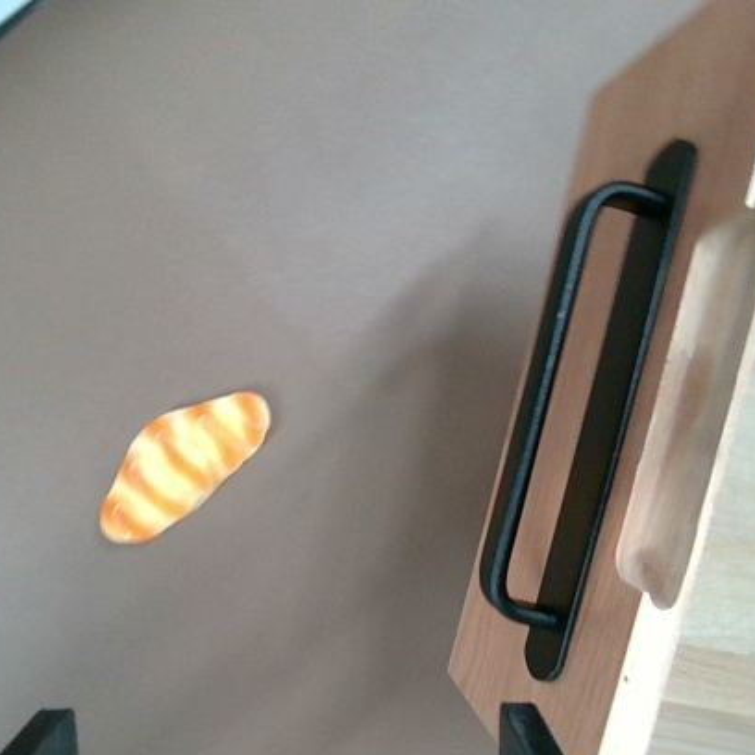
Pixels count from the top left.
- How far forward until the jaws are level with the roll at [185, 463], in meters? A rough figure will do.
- The roll at [185, 463]: 0.32 m.
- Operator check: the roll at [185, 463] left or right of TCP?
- Left.
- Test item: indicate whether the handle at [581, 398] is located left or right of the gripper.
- Hmm, right.
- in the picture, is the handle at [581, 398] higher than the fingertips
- Yes.
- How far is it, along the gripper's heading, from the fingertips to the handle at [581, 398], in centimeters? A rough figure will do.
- Looks like 14 cm.
